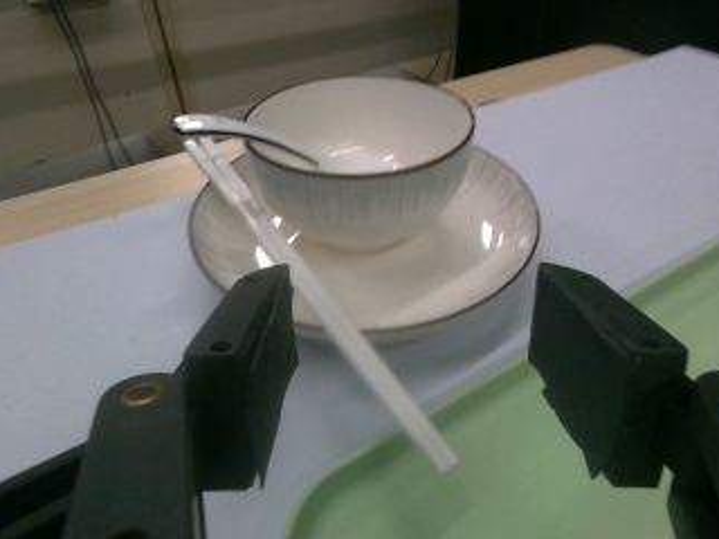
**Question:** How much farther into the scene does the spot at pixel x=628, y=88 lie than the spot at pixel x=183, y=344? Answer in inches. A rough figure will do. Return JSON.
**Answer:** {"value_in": 9}

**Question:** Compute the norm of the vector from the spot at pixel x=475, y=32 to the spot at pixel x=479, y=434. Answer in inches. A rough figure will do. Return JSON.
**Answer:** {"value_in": 51}

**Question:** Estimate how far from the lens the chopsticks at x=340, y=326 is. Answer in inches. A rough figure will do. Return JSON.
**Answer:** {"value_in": 7}

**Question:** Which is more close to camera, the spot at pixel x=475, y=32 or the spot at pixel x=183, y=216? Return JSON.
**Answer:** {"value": "spot at pixel x=183, y=216"}

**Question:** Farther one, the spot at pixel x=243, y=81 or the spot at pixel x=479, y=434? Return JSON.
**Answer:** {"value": "spot at pixel x=243, y=81"}

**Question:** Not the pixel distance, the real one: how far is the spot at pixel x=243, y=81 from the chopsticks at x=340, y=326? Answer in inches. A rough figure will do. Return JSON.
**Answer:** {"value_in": 56}

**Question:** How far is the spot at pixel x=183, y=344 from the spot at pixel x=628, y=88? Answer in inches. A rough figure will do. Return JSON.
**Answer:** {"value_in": 17}

